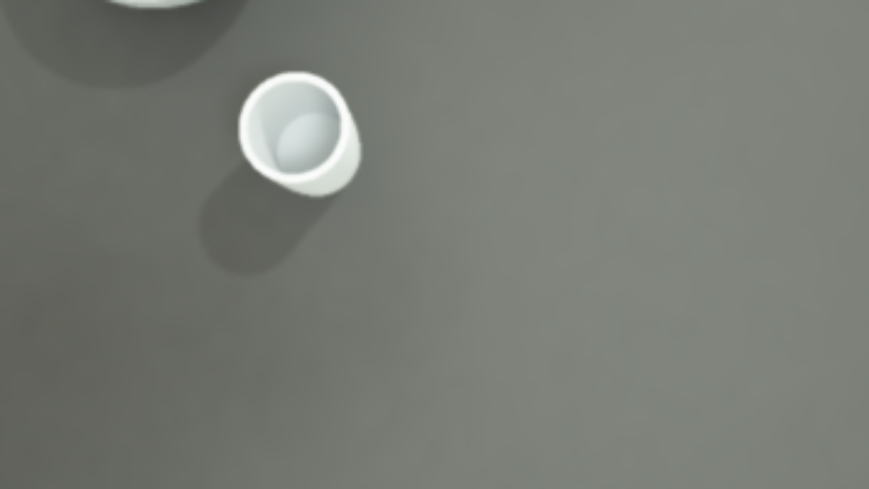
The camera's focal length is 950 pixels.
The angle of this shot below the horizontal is 84°.
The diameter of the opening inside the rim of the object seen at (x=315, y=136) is 1.2 inches.
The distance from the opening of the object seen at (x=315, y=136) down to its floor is 1.6 inches.
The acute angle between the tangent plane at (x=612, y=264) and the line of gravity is 90°.
